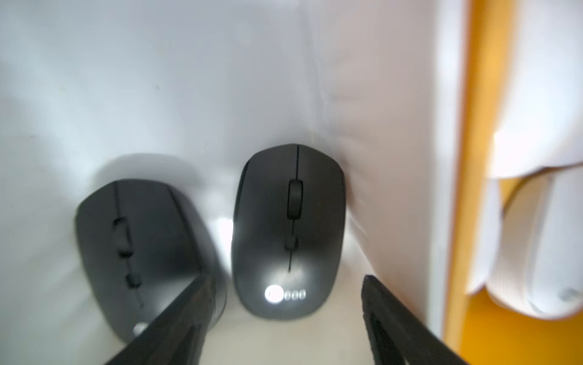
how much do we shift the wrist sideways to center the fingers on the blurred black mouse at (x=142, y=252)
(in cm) Left by 7.3 cm.
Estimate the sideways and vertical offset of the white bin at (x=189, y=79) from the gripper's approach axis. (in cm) Left by 4.7 cm, up by 8.2 cm.
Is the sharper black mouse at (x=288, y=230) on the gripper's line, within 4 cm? Yep.
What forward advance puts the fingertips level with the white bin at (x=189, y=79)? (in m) 0.045 m.
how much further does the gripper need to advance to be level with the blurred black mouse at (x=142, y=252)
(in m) 0.012 m.
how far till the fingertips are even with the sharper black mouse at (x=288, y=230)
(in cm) 1.3 cm.
